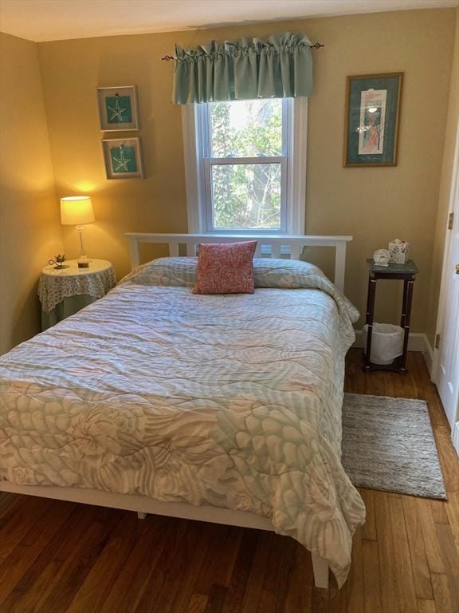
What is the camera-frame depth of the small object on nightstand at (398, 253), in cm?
315.4
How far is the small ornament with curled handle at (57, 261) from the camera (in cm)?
374.0
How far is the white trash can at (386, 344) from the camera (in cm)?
321.3
